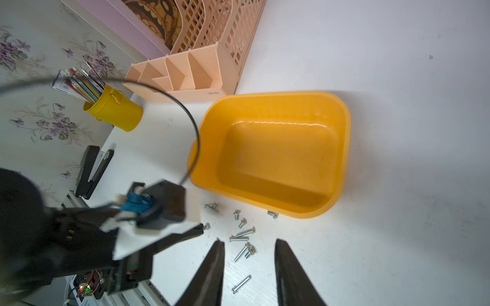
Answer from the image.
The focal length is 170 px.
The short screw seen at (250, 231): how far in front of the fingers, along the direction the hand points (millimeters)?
132 millimeters
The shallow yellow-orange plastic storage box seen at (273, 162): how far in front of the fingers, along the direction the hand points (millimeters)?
200 millimeters
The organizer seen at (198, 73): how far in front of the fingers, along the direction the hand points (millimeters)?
376 millimeters
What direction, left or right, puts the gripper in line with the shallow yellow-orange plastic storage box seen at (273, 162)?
Right
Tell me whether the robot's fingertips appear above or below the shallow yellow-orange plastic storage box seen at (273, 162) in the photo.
Below
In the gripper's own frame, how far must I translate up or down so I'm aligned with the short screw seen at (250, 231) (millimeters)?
Down 141 millimeters
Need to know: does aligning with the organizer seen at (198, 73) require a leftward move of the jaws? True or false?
True
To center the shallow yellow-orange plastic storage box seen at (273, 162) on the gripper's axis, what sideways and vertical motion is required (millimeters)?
Right 47 millimeters, then down 60 millimeters
